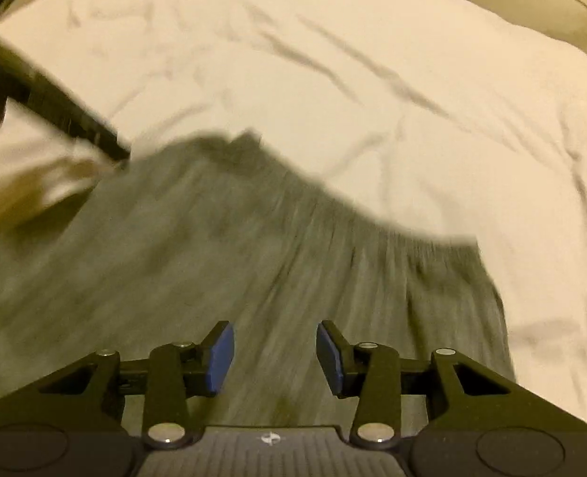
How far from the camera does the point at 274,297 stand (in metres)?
0.24

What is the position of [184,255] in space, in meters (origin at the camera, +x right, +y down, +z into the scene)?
(-0.076, 0.012, 0.239)

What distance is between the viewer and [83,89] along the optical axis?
13.28 inches

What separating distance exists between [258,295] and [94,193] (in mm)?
159

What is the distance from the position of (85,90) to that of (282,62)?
244 mm

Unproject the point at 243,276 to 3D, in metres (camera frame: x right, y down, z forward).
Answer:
(-0.035, 0.026, 0.242)

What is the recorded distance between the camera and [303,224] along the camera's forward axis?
0.28m

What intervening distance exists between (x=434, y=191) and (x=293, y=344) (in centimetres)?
21.5

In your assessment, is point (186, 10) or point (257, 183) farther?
point (186, 10)

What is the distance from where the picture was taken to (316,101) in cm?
37.4

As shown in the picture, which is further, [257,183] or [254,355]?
[257,183]

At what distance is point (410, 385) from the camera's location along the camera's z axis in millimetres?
85

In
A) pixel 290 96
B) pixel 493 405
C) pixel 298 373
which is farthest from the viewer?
pixel 290 96

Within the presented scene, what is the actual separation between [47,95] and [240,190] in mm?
177

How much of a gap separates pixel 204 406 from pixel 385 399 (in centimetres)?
15.3

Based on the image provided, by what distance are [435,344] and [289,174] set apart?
187 mm

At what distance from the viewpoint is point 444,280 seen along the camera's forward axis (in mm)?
277

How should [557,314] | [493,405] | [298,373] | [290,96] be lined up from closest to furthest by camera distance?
1. [493,405]
2. [298,373]
3. [557,314]
4. [290,96]

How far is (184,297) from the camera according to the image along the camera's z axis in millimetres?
221

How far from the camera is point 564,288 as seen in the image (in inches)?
11.62

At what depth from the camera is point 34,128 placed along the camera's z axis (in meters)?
0.30

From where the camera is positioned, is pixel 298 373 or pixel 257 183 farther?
pixel 257 183

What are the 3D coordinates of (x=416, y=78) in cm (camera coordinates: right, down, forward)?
(17.0, -21.9, 42.4)
